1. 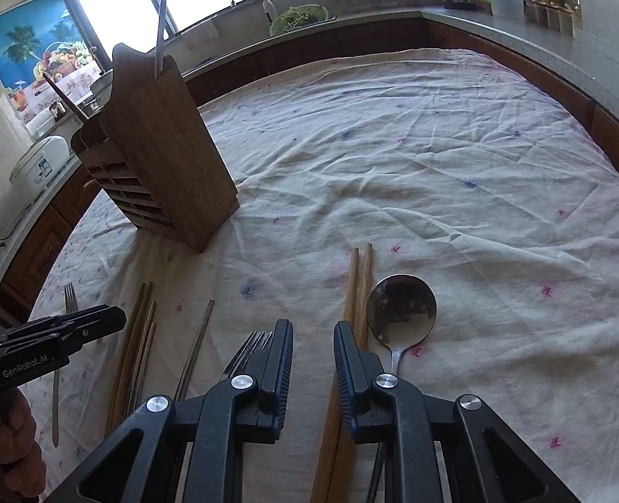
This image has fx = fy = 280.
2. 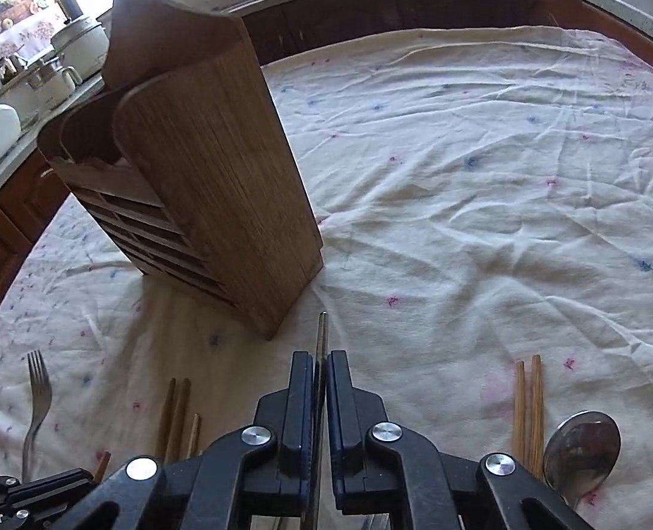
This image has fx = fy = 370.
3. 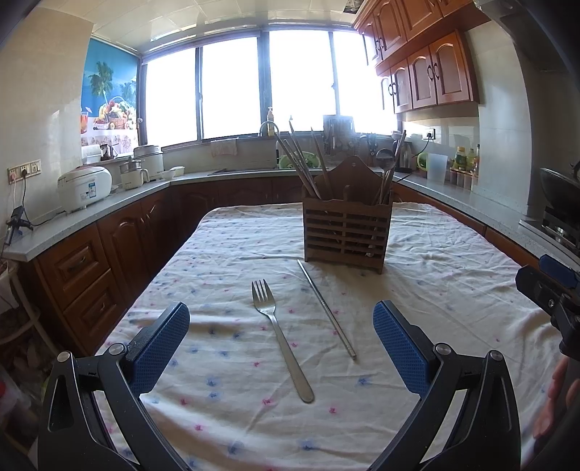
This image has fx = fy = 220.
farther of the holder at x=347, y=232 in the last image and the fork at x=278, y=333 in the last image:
The holder.
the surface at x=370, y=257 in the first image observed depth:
16 centimeters.
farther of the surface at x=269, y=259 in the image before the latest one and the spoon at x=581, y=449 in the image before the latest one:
The surface at x=269, y=259 in the image before the latest one.
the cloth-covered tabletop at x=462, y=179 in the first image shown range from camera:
18 centimeters.
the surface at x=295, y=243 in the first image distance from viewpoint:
19 centimeters.
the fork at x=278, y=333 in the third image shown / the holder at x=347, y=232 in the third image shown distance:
20 centimeters.
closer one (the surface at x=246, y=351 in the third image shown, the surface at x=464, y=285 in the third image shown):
The surface at x=246, y=351 in the third image shown.
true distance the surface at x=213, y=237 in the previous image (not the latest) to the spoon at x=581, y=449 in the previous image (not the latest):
17 centimeters.
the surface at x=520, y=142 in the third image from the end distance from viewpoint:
18 centimeters.
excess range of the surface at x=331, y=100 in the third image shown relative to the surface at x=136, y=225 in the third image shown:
74 centimeters.
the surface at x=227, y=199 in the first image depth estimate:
23 centimeters.
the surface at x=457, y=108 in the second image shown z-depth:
29 centimeters.
